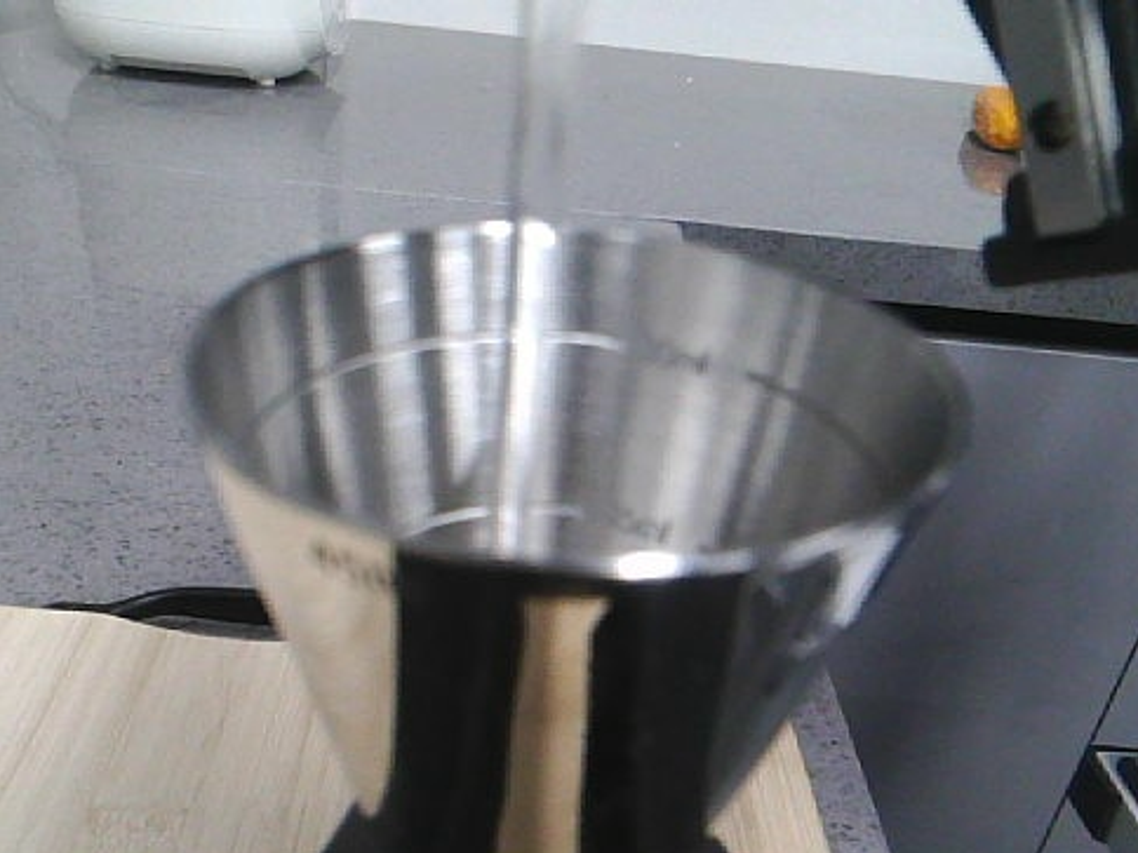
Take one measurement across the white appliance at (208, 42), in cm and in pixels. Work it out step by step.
True size ≈ 19.3 cm
Edges: (76, 42), (335, 42)
Size in pixels = 335 − 76 = 259 px
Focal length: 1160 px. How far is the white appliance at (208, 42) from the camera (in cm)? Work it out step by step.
Depth = focal length × true size ÷ size in pixels = 1160 × 19.3 ÷ 259 = 86.4 cm
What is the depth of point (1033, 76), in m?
0.109
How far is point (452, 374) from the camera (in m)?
0.096
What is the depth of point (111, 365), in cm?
46.9
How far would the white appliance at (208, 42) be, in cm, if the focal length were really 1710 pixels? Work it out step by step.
Depth = focal length × true size ÷ size in pixels = 1710 × 19.3 ÷ 259 = 127.4 cm
